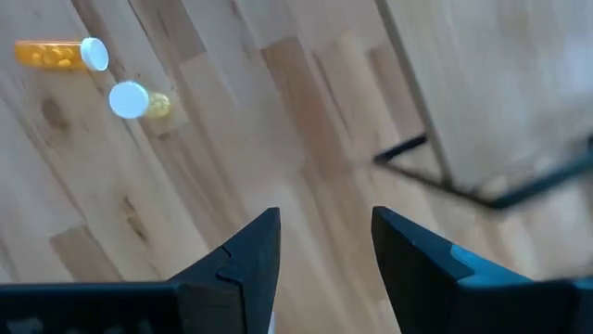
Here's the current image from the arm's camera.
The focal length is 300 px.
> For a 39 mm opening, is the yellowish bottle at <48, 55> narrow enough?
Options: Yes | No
Yes
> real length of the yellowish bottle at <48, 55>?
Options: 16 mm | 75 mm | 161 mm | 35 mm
75 mm
